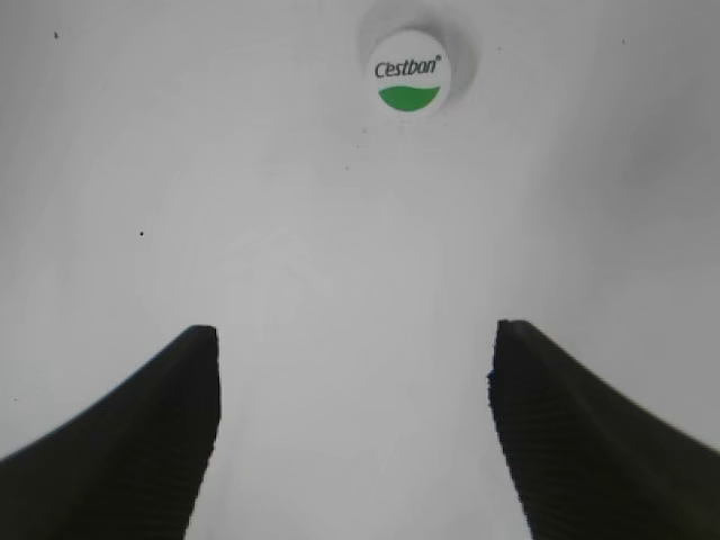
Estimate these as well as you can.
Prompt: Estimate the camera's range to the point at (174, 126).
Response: Roughly 21 cm.

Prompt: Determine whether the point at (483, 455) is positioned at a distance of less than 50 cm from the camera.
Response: yes

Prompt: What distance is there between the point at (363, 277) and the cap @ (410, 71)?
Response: About 8 cm apart.

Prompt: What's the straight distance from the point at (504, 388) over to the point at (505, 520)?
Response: I'd say 19 cm.

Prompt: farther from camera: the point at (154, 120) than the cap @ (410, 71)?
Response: yes

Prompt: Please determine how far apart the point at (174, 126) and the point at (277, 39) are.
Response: My estimate is 5 cm.

